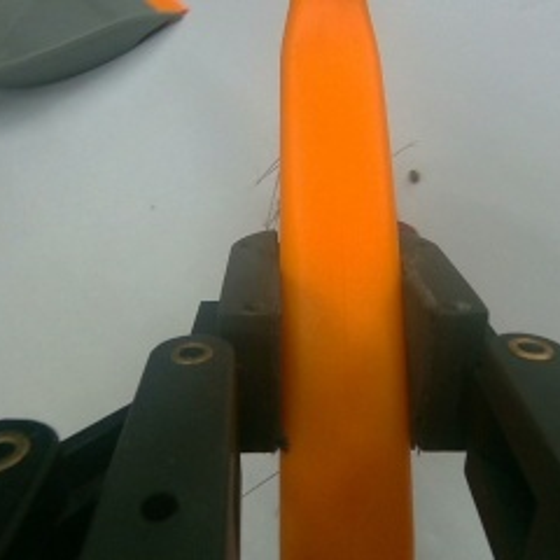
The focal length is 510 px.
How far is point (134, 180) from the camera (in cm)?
26.7
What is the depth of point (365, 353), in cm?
8.4
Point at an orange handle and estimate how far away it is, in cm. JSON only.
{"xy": [346, 456], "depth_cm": 8.0}
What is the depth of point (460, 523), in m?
0.168
